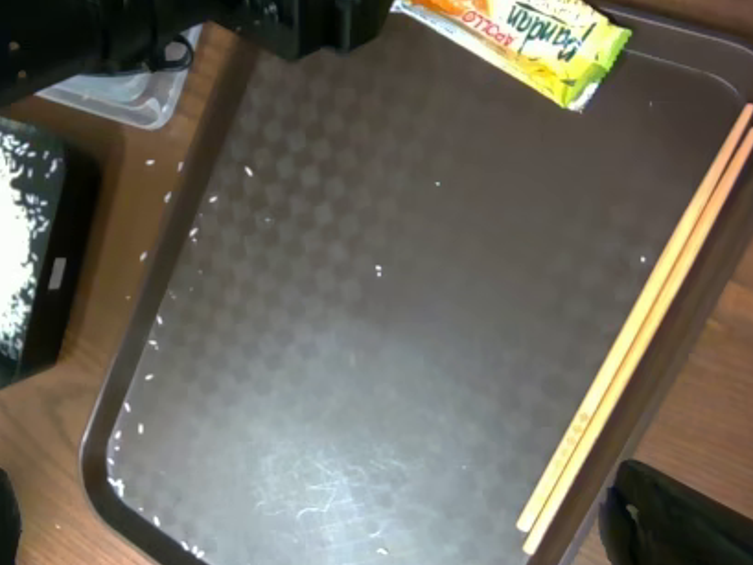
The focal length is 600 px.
Let me know the depth of the stick at <683, 229>.
=> 12 inches
Should the TCP slide left or right to align with the stick at <683, 229>?
=> Right
